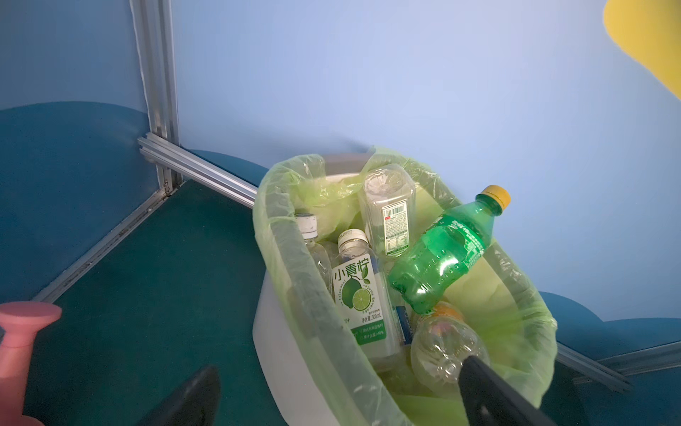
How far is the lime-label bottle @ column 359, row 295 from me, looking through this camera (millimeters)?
Around 261 mm
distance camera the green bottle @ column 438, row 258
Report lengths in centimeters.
Around 25.5 cm
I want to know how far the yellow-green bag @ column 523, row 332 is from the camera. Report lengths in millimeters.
Around 235 mm
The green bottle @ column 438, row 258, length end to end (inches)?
Around 6.3 in
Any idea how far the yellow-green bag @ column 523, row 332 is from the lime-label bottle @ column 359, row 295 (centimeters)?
Around 16.4 cm
